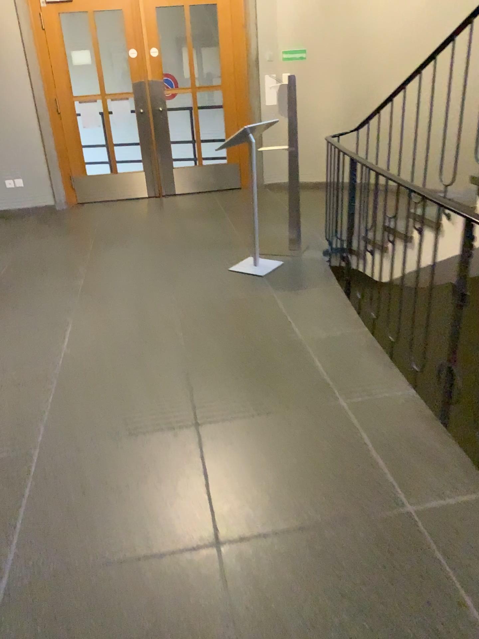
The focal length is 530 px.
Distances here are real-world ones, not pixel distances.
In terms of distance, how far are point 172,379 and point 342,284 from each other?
4.97 ft

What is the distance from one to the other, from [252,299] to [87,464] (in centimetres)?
175

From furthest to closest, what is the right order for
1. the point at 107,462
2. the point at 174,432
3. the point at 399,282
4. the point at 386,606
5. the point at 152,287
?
the point at 152,287, the point at 399,282, the point at 174,432, the point at 107,462, the point at 386,606

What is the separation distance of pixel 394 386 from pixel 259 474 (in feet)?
2.86

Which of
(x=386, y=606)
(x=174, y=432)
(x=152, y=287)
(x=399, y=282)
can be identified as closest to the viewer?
(x=386, y=606)

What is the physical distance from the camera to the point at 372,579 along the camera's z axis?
1633 mm

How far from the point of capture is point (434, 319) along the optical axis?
7.81ft

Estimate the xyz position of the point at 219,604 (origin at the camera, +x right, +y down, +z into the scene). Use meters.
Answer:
(-0.06, 0.86, 1.58)

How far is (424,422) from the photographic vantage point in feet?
7.60

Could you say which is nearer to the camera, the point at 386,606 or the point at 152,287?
the point at 386,606

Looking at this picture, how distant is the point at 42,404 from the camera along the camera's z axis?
2631mm

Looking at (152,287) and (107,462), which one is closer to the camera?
(107,462)

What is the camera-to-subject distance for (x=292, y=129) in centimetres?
407

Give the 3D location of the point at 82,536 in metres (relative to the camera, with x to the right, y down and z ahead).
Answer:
(-0.54, 0.78, 1.86)

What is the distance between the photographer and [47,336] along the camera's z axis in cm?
330

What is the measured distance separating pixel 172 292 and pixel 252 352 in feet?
3.56

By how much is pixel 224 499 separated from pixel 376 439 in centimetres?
70

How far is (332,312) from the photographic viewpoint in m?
3.37

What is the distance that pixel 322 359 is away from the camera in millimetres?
2852

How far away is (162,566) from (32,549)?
47 centimetres

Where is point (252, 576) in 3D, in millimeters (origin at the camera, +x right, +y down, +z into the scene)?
(42, 824, 1667)

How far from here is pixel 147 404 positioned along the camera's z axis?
2574mm

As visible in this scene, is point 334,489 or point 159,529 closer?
point 159,529
